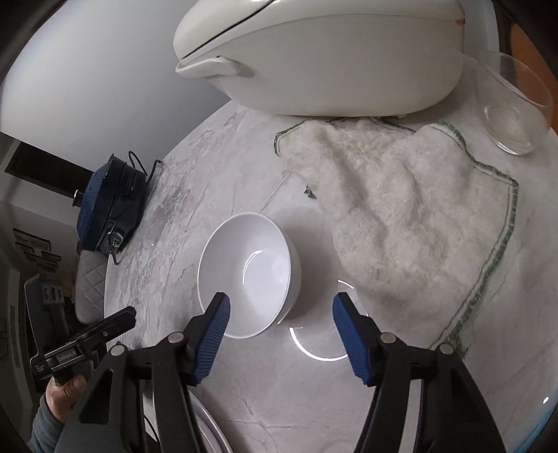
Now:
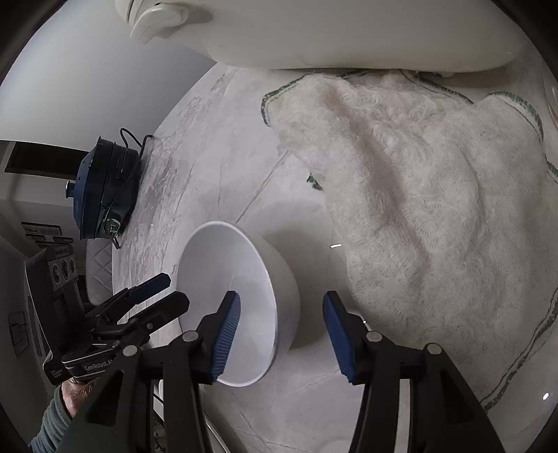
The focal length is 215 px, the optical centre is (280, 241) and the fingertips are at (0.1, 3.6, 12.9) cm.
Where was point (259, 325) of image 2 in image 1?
[268, 300]
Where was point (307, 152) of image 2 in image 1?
[306, 171]
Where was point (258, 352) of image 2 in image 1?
[265, 321]
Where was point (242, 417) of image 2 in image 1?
[244, 404]
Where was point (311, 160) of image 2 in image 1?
[308, 175]
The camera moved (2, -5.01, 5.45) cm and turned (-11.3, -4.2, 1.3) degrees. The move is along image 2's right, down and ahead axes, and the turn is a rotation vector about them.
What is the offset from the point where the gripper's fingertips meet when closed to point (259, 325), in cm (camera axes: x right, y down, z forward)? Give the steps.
In image 1: (268, 300)
Lens distortion: small
Without the rotation = (268, 300) rotated by (11.3, 4.2, -1.3) degrees = (285, 256)
Disparity in y = 256 - 325 = -69 px
Pixels from centre = 256 - 241 = 15 px
Depth = (focal length · move down - pixels from centre · move ahead) / disparity = (215 · (-5.01) - 15 · 5.45) / (-69) = (-1077.15 - 81.75) / (-69) = -1158.9 / (-69) = 16.8 cm
Right of the camera ≈ -1.7 cm
Down from the camera ≈ 7.0 cm
Offset = (right, down, depth) - fingertips = (-1.7, 7.0, 16.8) - (0.1, 3.6, 12.9) = (-1.8, 3.4, 3.9) cm
Between the fingers? no
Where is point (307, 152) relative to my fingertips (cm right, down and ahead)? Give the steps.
In image 1: (306, 171)
Lens distortion: small
Without the rotation = (306, 171) rotated by (11.3, 4.2, -1.3) degrees = (323, 118)
Disparity in y = 118 - 152 = -34 px
Pixels from centre = 118 - 241 = -123 px
Depth = (focal length · move down - pixels from centre · move ahead) / disparity = (215 · (-5.01) - (-123) · 5.45) / (-34) = (-1077.15 - (-670.35)) / (-34) = -406.8 / (-34) = 12.0 cm
Right of the camera ≈ 1.7 cm
Down from the camera ≈ -5.4 cm
Offset = (right, down, depth) - fingertips = (1.7, -5.4, 12.0) - (0.1, 3.6, 12.9) = (1.6, -9.0, -0.9) cm
Between the fingers? no
